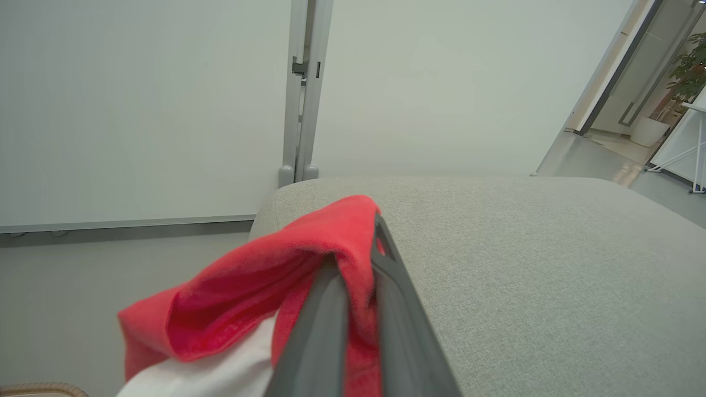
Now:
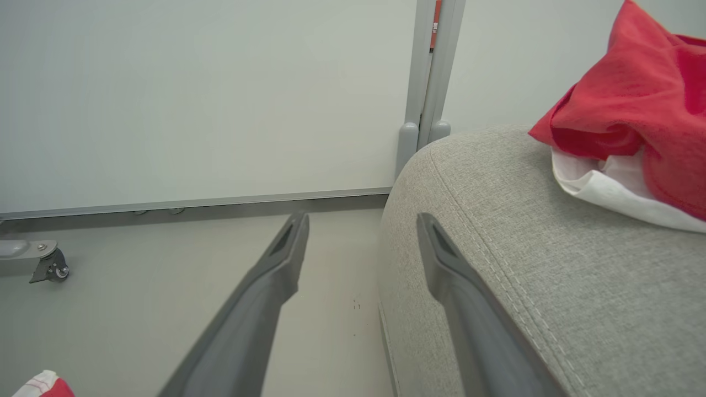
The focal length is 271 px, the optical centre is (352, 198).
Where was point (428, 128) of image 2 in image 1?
[302, 170]
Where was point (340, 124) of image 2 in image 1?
[228, 163]
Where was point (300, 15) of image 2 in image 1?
[196, 83]
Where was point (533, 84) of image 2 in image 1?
[372, 144]
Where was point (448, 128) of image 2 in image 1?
[316, 171]
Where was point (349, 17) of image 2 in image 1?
[236, 89]
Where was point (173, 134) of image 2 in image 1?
[67, 162]
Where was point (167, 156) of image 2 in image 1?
[57, 181]
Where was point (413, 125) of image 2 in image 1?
[290, 167]
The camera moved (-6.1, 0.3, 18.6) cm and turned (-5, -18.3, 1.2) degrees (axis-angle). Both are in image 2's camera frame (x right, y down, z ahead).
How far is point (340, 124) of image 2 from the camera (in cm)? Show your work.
Match in image 1: (228, 163)
Lens distortion: small
Corrected for the turn = (228, 163) rotated by (5, 18.3, -1.2) degrees = (320, 144)
Shift in x = 320 − 340 = -20 px
Pixels from centre = 320 − 352 = -32 px
Depth = (focal length × move right − pixels from centre × move ahead) / shift = (271 × (-6.1) − (-32) × 18.6) / (-20) = (-1653.1 − (-595.2)) / (-20) = -1057.9 / (-20) = 52.9 cm
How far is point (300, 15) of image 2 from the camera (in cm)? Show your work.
Match in image 1: (196, 83)
Lens distortion: small
Corrected for the turn = (196, 83) rotated by (5, 18.3, -1.2) degrees = (290, 72)
Shift in y = 72 − 15 = 57 px
Pixels from centre = 72 − 198 = -126 px
Depth = (focal length × move down − pixels from centre × move ahead) / shift = (271 × 0.3 − (-126) × 18.6) / 57 = (81.3 − (-2343.6)) / 57 = 2424.9 / 57 = 42.5 cm
